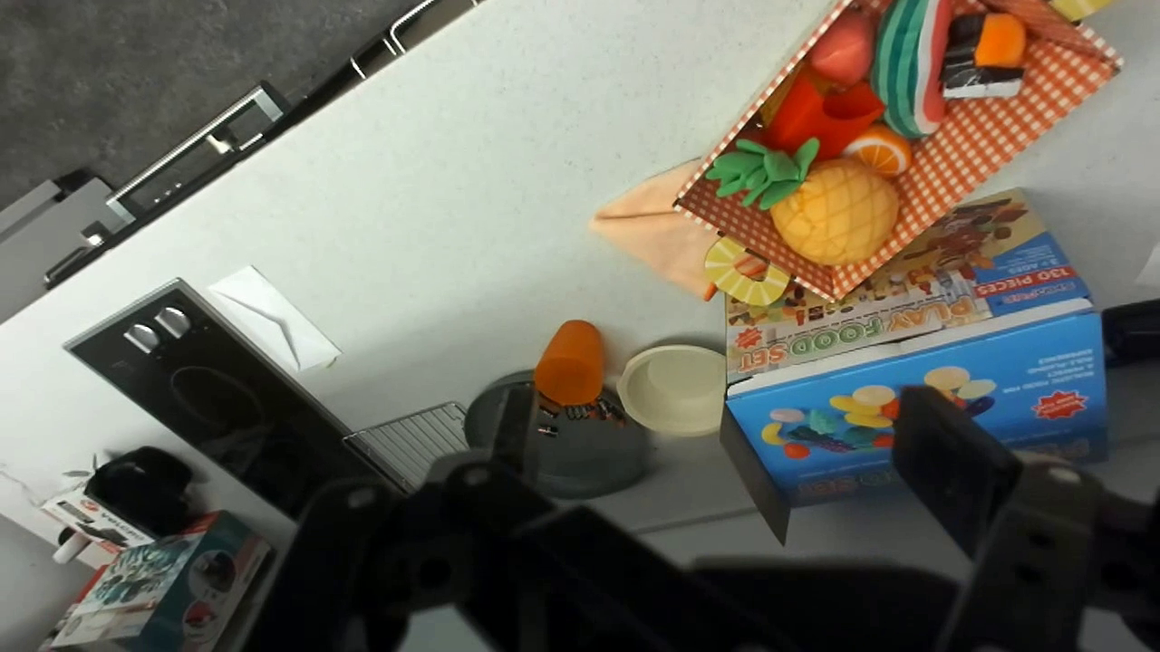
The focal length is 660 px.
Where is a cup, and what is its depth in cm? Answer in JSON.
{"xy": [572, 362], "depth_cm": 74.4}
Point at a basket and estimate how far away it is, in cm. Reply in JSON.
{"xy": [998, 135], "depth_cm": 50.8}
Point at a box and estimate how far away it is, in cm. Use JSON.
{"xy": [907, 362], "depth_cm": 53.2}
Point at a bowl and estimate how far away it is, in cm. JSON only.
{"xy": [674, 388], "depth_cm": 83.9}
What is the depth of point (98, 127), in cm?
187.5
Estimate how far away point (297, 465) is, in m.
1.122
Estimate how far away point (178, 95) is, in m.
1.768
